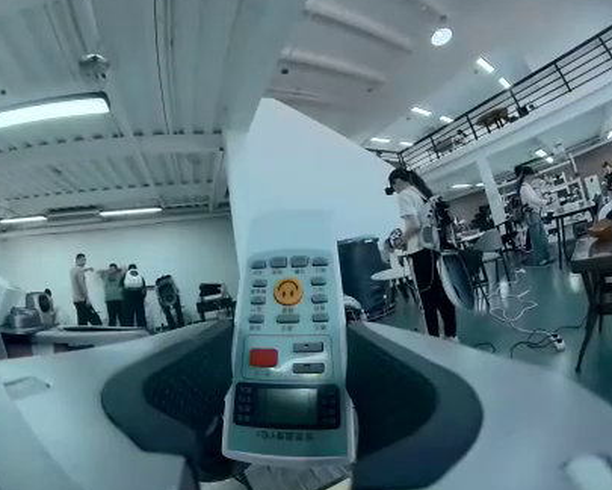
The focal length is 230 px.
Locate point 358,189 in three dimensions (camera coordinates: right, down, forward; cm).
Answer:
(89.2, -91.0, 370.2)

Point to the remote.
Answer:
(289, 353)

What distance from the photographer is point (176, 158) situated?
280.2cm

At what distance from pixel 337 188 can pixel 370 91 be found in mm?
5705

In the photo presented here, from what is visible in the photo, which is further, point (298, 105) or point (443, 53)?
point (298, 105)

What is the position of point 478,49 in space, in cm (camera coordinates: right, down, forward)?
(426.5, -449.2, 356.2)

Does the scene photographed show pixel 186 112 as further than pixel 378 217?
No

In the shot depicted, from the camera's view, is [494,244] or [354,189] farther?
[354,189]

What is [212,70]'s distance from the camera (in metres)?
1.469

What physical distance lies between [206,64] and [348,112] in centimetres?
762.0

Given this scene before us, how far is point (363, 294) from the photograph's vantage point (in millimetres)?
2772

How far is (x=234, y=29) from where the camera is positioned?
1143 millimetres

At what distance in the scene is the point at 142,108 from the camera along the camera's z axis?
5.436ft

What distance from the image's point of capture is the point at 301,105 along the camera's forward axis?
22.392 feet

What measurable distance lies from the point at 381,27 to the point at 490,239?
18.573 ft

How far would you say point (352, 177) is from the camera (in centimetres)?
371.1

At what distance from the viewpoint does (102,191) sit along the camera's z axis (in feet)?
10.212

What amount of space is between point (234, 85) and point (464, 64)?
6.100 m
